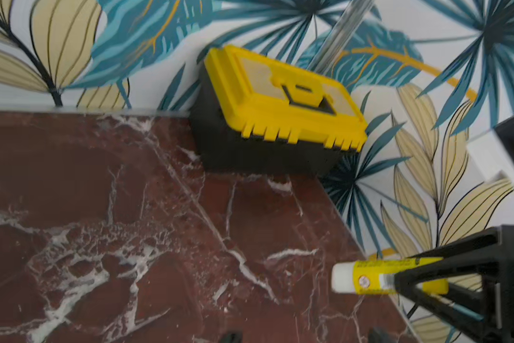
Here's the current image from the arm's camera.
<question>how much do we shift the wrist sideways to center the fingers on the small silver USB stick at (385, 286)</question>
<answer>I don't see a small silver USB stick.</answer>
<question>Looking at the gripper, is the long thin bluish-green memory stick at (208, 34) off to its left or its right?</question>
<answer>This image doesn't seem to have a long thin bluish-green memory stick in it.</answer>
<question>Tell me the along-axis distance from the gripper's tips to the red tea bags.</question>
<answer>This photo doesn't show any red tea bags.</answer>
